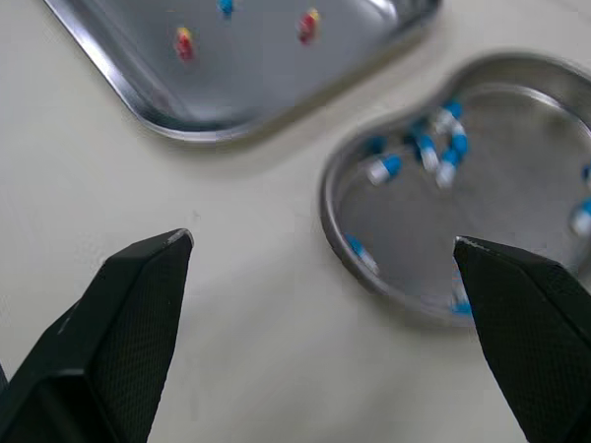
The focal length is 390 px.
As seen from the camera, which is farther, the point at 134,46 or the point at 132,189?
the point at 134,46

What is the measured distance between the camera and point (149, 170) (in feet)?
0.676

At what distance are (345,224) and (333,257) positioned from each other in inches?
0.66

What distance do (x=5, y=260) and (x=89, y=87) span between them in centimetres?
11.3

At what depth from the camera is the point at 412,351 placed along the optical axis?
162 mm

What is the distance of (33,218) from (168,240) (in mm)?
148

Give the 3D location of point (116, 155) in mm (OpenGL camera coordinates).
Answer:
(-98, 37, -210)

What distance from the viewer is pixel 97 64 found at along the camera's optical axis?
20.7 centimetres

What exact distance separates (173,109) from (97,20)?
0.314 feet

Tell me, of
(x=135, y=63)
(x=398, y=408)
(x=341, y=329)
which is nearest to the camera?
(x=398, y=408)

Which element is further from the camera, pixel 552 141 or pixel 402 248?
pixel 552 141

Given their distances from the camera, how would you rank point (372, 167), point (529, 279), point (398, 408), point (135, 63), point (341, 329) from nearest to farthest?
1. point (529, 279)
2. point (398, 408)
3. point (341, 329)
4. point (372, 167)
5. point (135, 63)

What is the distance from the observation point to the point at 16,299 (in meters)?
0.176

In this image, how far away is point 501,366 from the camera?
81 mm

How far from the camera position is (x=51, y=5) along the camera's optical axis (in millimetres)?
233

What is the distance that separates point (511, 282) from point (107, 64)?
22.1 centimetres

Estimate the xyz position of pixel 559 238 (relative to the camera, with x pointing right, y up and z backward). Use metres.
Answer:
(0.134, -0.009, -0.193)

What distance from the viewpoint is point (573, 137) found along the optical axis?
8.69 inches

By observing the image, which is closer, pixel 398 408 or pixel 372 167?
pixel 398 408

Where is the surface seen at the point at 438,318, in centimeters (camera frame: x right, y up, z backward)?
(5.3, -3.6, -14.2)

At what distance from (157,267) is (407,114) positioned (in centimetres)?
15.7

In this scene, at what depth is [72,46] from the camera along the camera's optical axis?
24.7cm

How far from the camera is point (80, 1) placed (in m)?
0.252
